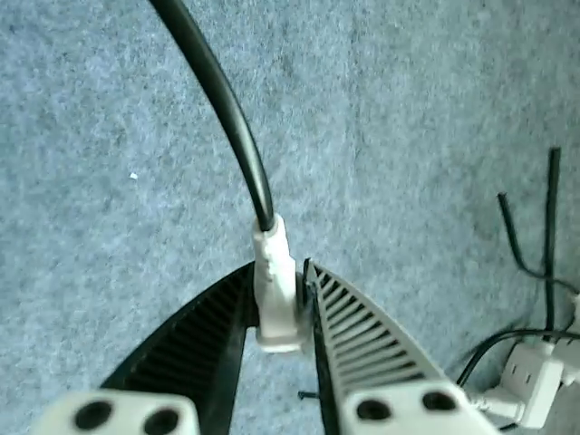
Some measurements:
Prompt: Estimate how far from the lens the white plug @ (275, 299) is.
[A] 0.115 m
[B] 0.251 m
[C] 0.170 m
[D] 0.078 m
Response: A

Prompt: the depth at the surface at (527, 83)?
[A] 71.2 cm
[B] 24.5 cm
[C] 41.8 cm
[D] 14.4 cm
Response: B

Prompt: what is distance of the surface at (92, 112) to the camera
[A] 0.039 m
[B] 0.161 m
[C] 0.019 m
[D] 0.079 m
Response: B

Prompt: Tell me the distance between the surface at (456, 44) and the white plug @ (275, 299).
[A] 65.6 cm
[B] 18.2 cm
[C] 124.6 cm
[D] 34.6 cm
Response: B

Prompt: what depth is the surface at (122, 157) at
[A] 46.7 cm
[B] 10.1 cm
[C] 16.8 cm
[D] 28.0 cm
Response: C

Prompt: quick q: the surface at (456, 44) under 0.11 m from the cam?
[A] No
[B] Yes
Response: A

